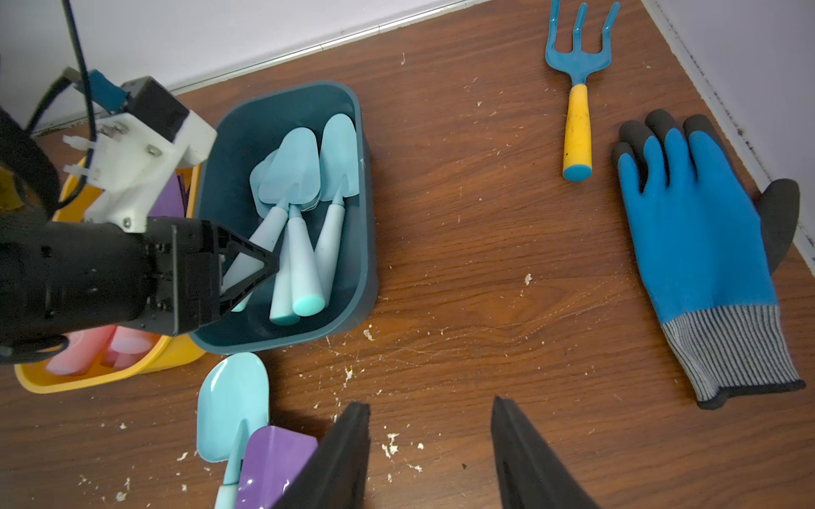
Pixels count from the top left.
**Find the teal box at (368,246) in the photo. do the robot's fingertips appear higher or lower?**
The robot's fingertips are lower in the photo.

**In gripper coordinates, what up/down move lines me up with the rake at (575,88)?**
The gripper should go 10.1 cm up.

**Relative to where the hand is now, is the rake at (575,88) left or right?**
I'm going with right.

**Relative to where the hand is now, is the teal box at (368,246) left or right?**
I'm going with left.

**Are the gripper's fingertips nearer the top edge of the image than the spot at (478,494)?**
Yes.

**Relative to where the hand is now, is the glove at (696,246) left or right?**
I'm going with right.

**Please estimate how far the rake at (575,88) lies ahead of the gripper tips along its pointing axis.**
Still 30.0 cm.

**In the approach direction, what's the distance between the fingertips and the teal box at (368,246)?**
The teal box at (368,246) is 15.3 cm ahead.

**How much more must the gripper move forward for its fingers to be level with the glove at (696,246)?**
16.4 cm from the fingertips.

